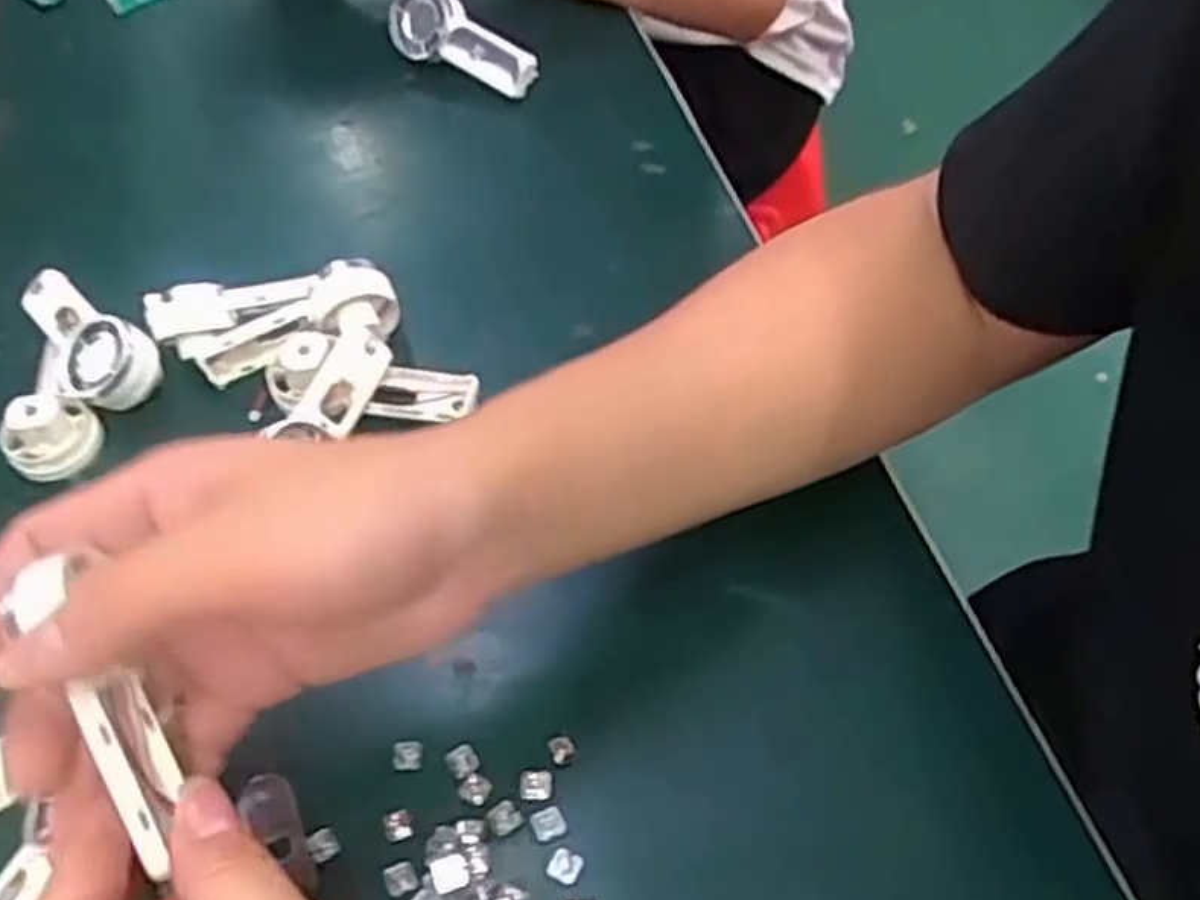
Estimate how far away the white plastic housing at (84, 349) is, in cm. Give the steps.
Opposite edges: (22, 296), (156, 391)
True span ~ 7.7 cm
Span in pixels = sqrt((156 - 22)**2 + (391 - 296)**2) = 164 px
Focal length ~ 1060 px
Depth = focal length * true span / span in pixels = 1060 * 7.7 / 164 = 49.8 cm
